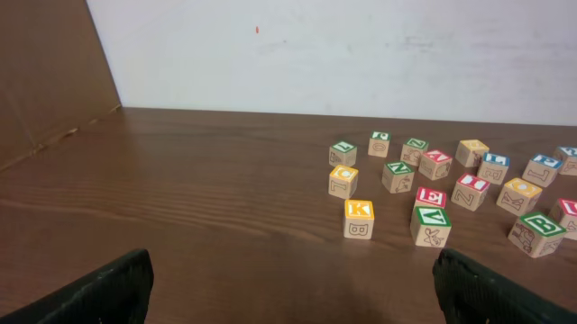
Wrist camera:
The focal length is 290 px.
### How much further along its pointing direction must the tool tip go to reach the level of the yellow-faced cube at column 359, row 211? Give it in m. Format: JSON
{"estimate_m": 0.19}

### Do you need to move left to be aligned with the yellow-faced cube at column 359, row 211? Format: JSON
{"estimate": false}

